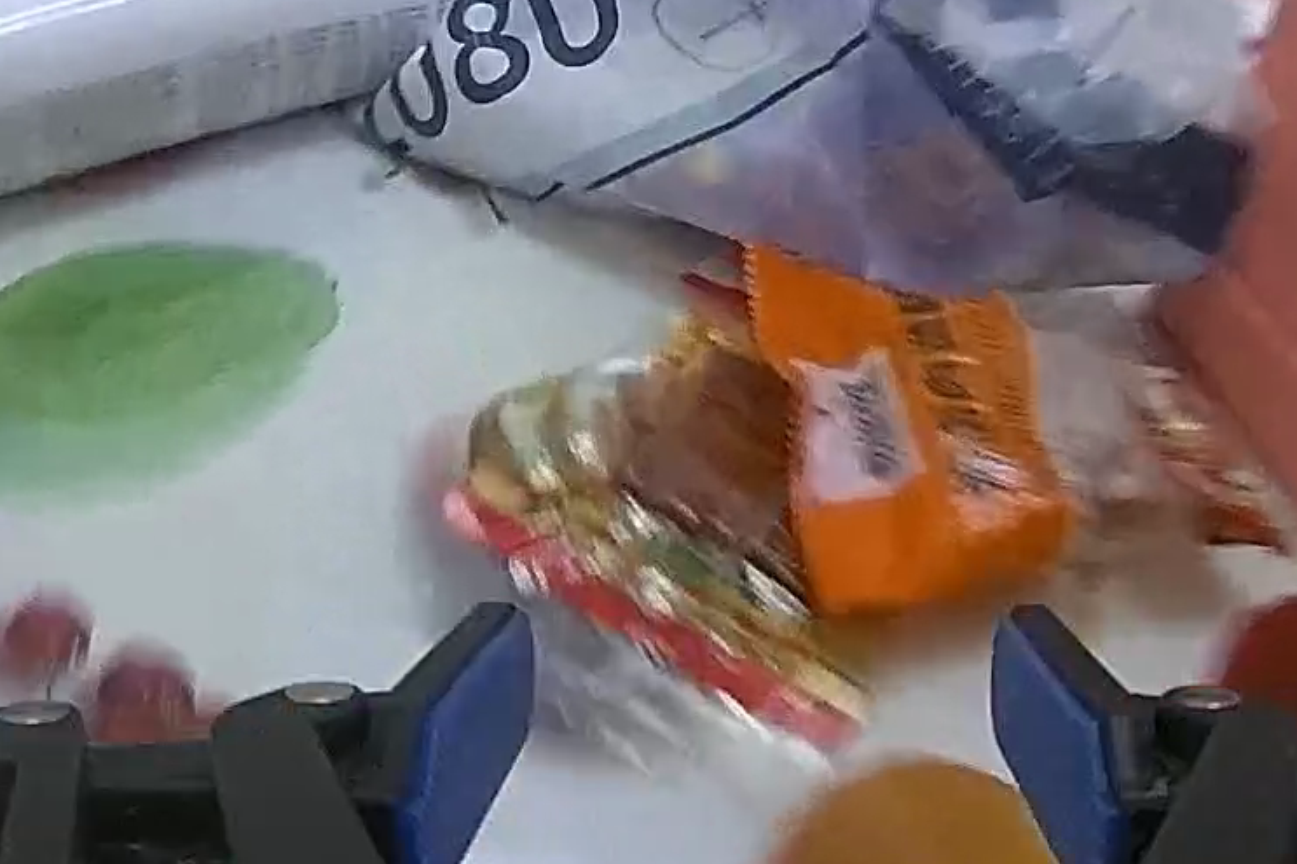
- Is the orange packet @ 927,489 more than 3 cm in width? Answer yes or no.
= Yes
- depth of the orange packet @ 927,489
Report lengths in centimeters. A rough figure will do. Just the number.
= 25
